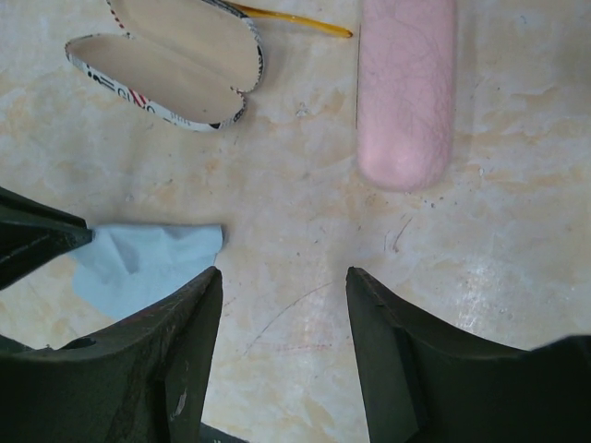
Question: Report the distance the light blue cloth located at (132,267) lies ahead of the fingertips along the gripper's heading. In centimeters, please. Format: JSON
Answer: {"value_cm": 9.5}

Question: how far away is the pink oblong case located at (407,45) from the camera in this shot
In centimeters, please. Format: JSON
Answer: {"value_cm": 22.9}

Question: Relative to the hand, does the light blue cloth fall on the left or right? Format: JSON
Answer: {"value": "left"}

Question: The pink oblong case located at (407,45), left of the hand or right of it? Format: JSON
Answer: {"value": "right"}

